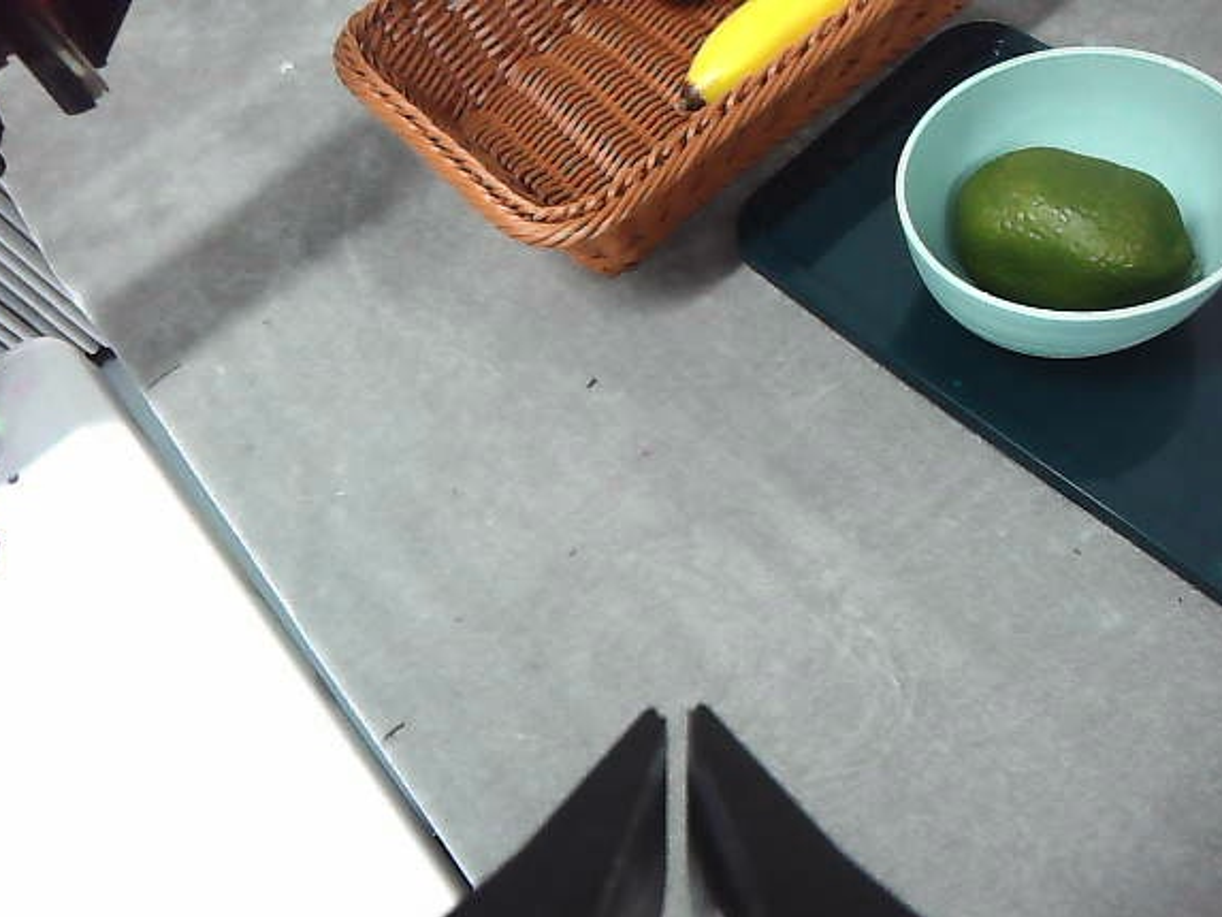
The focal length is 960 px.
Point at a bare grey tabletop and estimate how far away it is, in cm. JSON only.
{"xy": [677, 536], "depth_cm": 36.3}
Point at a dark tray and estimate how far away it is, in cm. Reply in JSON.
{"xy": [1167, 470], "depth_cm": 33.1}
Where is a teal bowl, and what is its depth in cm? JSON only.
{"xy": [977, 116], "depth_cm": 35.9}
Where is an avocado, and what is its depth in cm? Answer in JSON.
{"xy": [1073, 227], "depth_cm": 32.6}
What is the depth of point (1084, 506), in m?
0.334
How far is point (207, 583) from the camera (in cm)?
39.9
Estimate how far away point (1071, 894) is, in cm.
28.5
